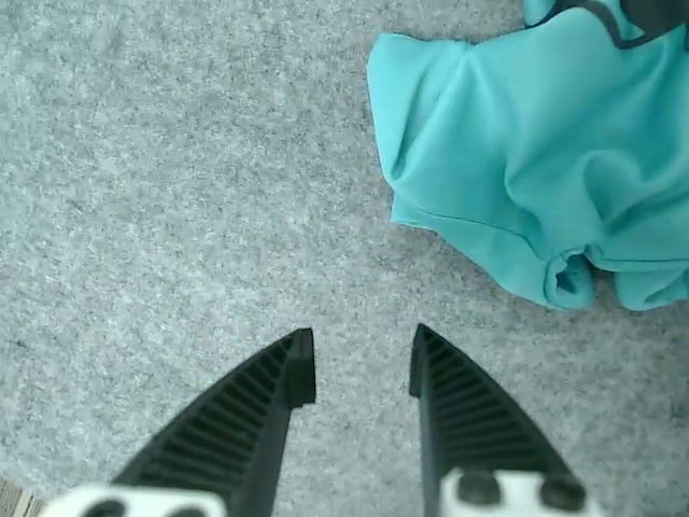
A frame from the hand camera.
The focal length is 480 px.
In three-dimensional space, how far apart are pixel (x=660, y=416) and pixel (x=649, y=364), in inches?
1in.
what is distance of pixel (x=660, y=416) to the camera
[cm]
22cm.
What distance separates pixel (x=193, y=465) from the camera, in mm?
83mm.
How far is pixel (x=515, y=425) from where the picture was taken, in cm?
9cm.
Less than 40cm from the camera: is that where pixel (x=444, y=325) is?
Yes.
